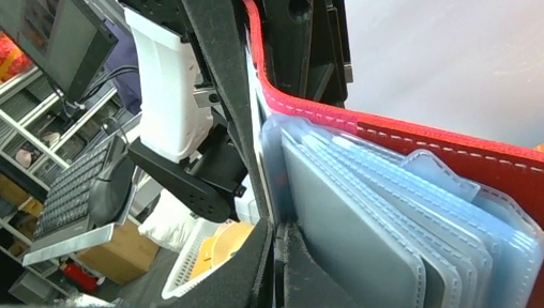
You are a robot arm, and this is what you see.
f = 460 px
Prompt: From the camera, how far is the point at (346, 202)? No need to be exact.
Response: 4 inches.

Prompt: camera to the point at (280, 194) distance pls
No need to be exact.
Response: 5 inches.

Prompt: How far off is the point at (280, 194) from the point at (543, 49)? No need to be exact.
Response: 24 inches.

